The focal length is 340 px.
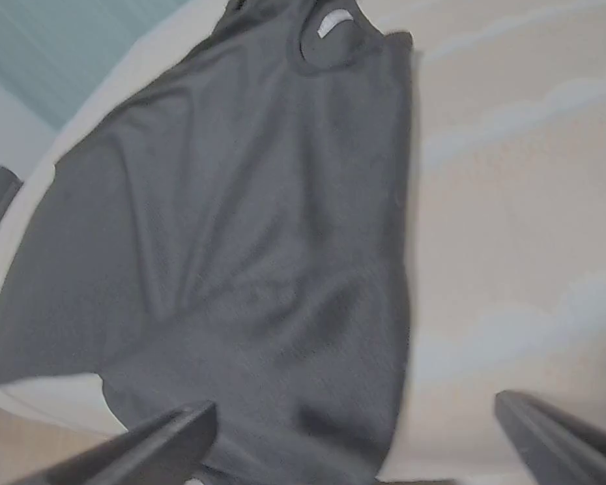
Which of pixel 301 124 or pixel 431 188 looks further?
pixel 301 124

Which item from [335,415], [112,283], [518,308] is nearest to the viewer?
[518,308]

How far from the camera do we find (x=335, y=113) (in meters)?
0.173

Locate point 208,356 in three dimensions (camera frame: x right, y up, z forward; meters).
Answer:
(-0.039, -0.046, 0.132)

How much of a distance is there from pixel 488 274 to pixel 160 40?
1.039 m

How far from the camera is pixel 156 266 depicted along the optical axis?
0.615 feet

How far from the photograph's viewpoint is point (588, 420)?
0.239 feet

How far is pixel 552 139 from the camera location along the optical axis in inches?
3.94

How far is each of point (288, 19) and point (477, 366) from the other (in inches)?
13.34

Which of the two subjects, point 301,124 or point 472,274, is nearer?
point 472,274

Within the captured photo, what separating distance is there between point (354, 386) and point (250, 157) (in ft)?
0.457

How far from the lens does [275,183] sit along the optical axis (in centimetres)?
16.7

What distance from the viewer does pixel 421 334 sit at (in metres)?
0.101

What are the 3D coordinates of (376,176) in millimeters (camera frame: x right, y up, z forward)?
(30, 27, 135)

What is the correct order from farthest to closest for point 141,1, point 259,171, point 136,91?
point 141,1
point 136,91
point 259,171

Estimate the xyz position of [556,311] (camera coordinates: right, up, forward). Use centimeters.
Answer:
(7.4, -2.1, 8.1)

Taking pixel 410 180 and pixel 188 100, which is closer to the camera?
pixel 410 180

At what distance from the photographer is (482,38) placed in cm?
14.9

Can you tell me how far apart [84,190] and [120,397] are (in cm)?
29.9

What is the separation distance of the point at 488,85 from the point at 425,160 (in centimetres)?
5.1

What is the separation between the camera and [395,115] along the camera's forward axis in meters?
0.148

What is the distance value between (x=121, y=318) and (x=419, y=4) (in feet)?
0.946

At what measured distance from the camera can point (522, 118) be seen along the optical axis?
11.2 centimetres
